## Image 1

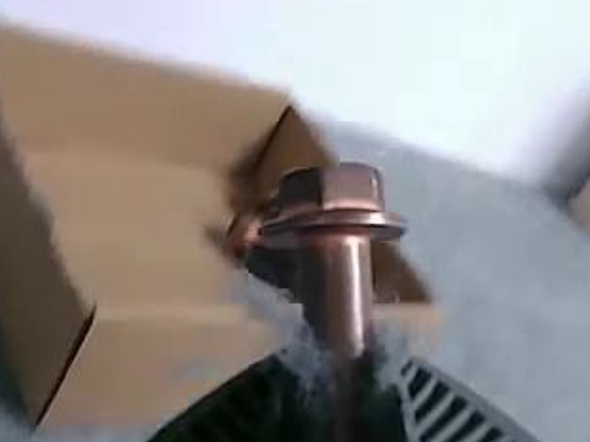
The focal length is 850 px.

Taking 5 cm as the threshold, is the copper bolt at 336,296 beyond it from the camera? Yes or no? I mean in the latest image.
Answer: Yes
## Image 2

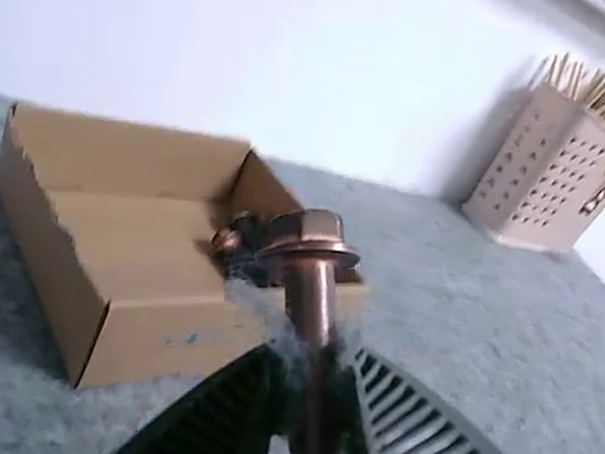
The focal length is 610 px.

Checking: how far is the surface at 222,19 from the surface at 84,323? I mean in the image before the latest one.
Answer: About 29.0 cm
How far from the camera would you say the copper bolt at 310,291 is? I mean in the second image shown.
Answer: About 11.1 cm
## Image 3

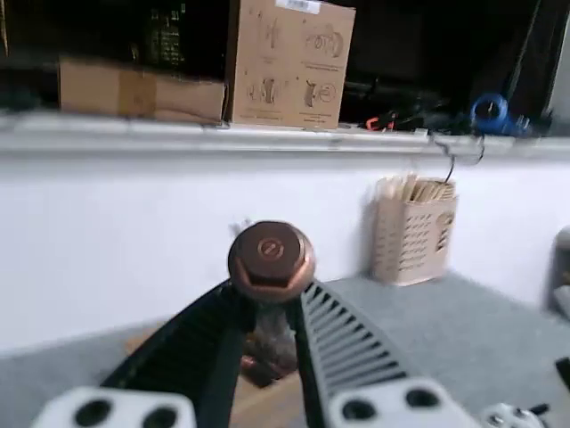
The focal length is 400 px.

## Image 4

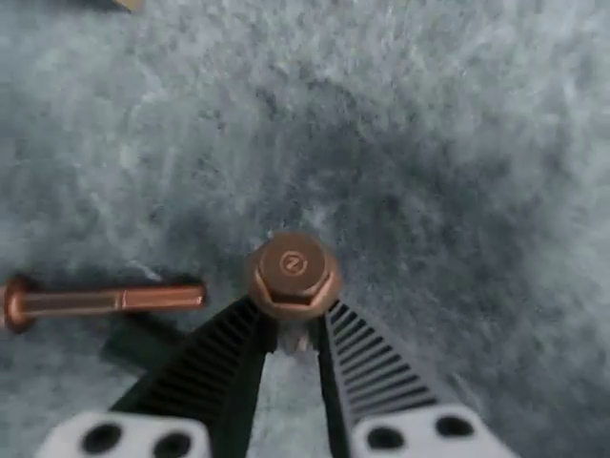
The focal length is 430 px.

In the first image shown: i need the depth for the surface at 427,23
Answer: About 53.6 cm
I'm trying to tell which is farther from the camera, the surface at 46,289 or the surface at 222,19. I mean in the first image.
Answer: The surface at 222,19
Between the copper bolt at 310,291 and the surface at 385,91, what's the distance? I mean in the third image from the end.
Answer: About 47.2 cm
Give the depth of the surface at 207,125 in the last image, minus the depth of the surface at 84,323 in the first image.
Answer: -9.7 cm
